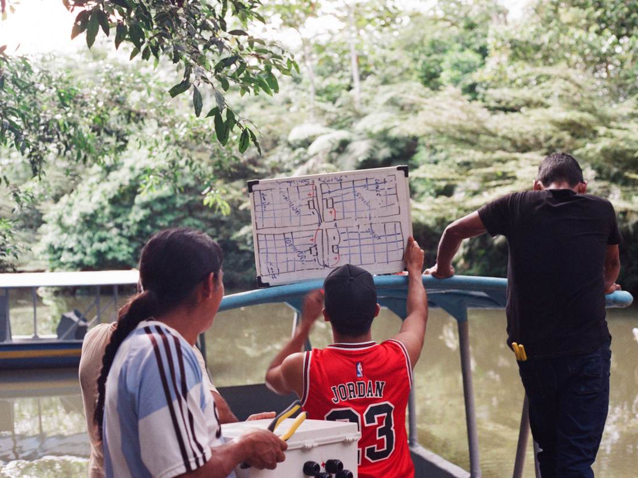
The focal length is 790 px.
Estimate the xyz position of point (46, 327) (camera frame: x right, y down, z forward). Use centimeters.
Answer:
(-601, 196, 1746)

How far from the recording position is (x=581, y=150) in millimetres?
17992

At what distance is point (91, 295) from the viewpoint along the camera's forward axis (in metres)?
25.4

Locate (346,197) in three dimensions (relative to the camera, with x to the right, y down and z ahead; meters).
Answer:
(0.12, -0.18, 3.36)

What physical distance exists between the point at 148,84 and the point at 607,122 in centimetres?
1171

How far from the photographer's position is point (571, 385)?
3.08 m

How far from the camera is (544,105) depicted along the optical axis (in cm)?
2032

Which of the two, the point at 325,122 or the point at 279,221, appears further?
the point at 325,122

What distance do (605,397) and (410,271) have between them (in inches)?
36.5

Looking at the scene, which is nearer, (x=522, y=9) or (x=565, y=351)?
(x=565, y=351)

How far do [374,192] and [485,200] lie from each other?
15931 mm

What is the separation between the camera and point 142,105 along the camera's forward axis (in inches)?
452

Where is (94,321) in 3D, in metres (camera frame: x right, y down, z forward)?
(-4.10, 1.51, 14.44)

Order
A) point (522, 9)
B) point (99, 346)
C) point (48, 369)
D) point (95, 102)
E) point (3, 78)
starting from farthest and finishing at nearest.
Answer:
point (522, 9), point (48, 369), point (95, 102), point (3, 78), point (99, 346)

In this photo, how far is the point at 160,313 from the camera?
183cm

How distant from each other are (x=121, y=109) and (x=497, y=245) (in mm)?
12637

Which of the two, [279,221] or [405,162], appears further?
[405,162]

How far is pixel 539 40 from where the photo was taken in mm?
20636

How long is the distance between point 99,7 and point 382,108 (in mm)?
21339

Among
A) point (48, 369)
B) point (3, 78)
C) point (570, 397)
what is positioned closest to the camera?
point (570, 397)

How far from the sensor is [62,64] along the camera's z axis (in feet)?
86.8

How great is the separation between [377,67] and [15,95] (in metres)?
21.8

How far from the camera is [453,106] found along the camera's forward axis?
2058 centimetres
